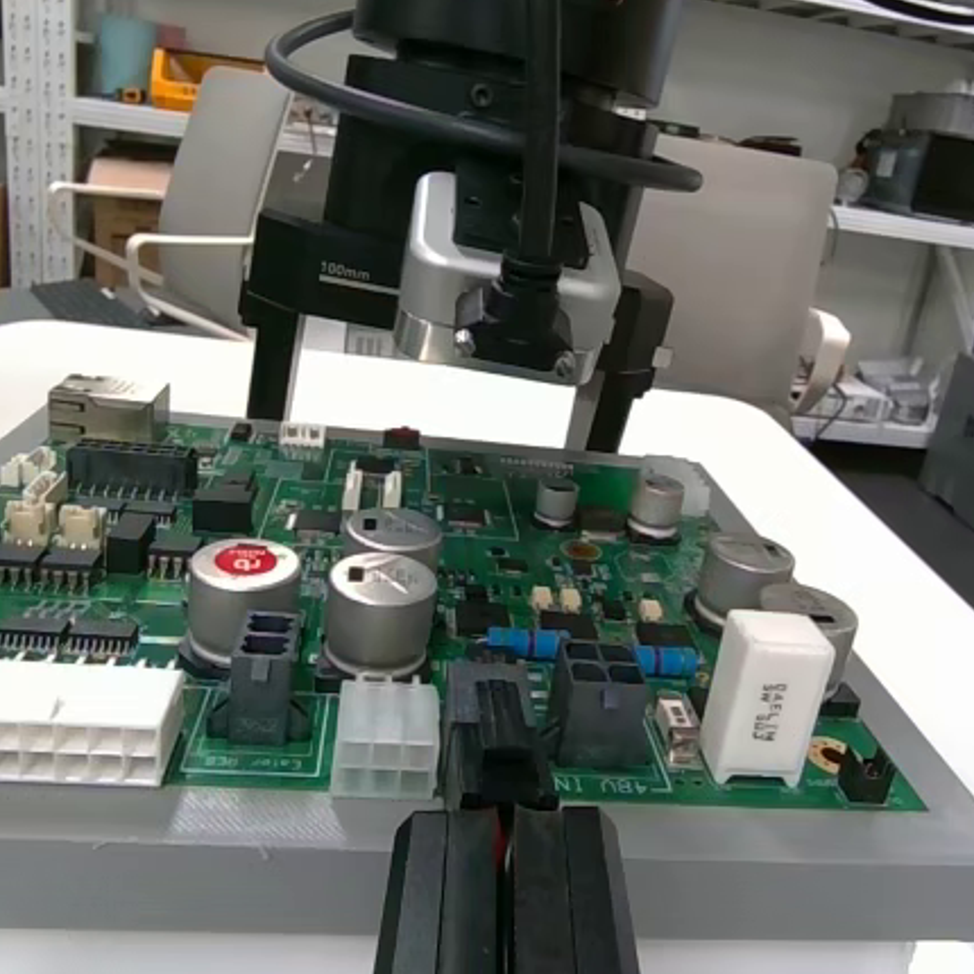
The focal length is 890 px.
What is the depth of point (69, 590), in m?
0.163
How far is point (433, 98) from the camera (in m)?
0.215
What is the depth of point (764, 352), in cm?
184.7
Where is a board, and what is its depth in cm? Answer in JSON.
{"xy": [508, 556], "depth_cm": 19.8}
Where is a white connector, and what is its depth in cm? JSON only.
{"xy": [48, 721], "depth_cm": 11.5}
